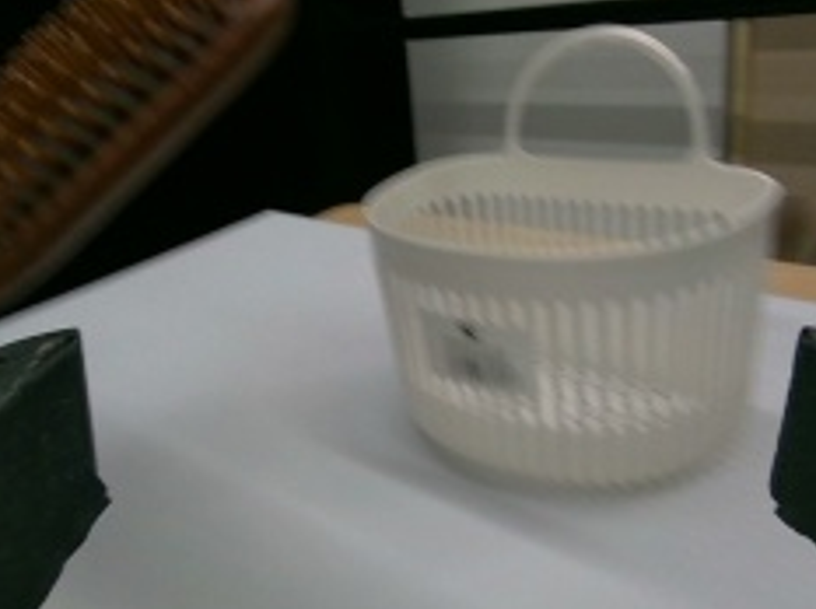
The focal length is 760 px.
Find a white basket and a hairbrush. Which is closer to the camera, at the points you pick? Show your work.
White basket: at (572, 267), depth ≈ 24.4 cm
Hairbrush: at (127, 68), depth ≈ 20.6 cm
Comparison: 20.6 < 24.4
Closer: hairbrush
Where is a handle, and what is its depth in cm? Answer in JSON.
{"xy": [618, 36], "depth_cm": 30.6}
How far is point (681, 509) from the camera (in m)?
0.27
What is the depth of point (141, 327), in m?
0.50
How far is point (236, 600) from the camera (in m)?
0.27
